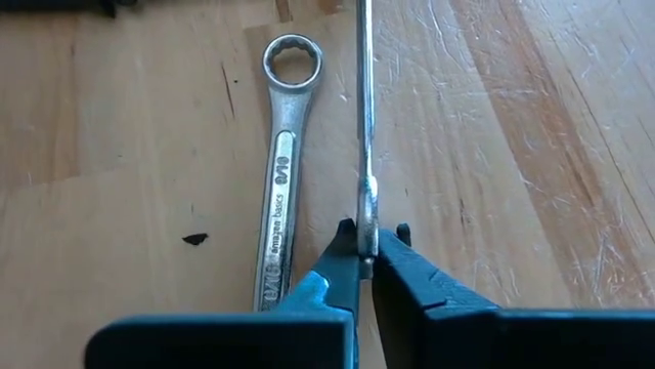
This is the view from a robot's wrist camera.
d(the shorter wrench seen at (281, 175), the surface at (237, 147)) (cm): 2.0
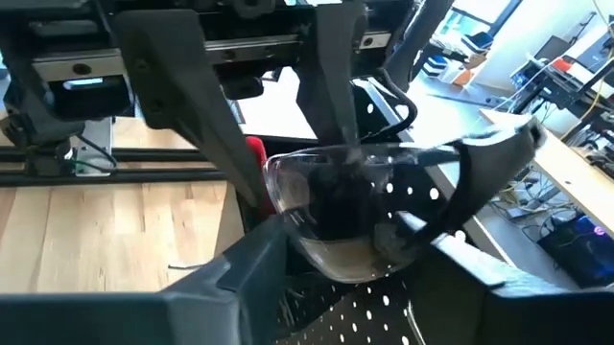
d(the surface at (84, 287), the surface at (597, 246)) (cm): 304.4
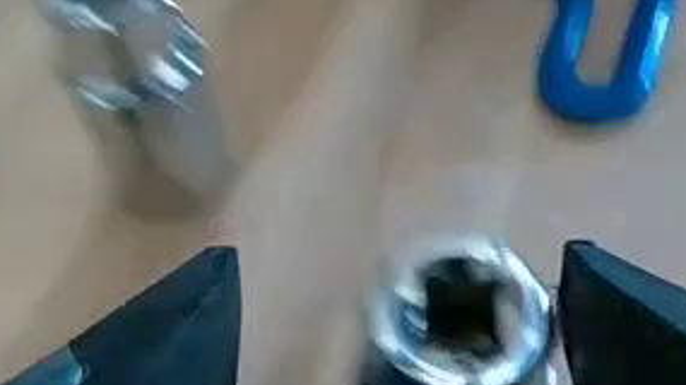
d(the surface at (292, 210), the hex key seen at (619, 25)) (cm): 9.9
